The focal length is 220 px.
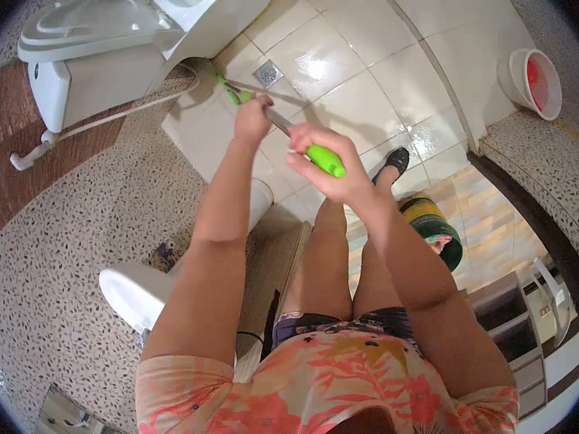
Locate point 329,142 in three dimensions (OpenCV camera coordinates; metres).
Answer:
(0.046, -0.087, 0.246)

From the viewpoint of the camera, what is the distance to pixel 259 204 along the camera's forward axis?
3.421 feet

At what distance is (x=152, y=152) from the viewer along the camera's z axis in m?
0.94

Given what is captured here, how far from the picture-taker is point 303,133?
0.27m

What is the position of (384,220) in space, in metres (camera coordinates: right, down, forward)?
(0.114, 0.004, 0.252)

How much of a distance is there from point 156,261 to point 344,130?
3.097ft

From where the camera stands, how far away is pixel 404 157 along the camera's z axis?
83.9cm

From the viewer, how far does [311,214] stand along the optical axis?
1142 millimetres

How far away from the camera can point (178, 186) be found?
102.0cm

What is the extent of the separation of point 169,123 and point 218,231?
3.506 feet

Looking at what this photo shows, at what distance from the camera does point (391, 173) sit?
0.86 m

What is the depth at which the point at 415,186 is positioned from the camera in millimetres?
922

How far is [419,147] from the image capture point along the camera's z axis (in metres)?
0.81

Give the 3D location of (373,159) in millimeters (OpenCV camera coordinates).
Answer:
(355, -245, 867)
